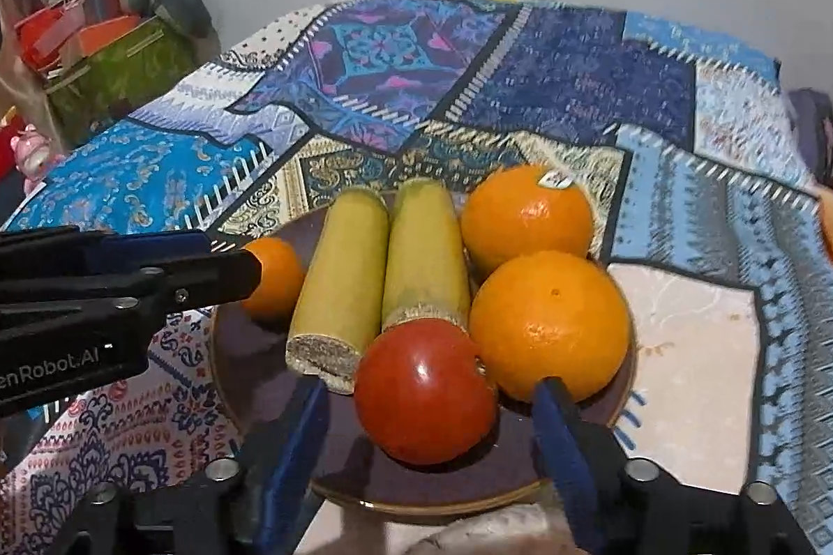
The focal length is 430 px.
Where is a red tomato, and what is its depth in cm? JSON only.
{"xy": [427, 406], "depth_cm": 12.6}
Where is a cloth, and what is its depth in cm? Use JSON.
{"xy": [756, 378], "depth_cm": 15.9}
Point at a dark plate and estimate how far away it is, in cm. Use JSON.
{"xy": [501, 472], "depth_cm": 13.8}
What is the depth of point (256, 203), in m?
0.278
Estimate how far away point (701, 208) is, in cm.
25.3
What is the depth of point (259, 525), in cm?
6.4
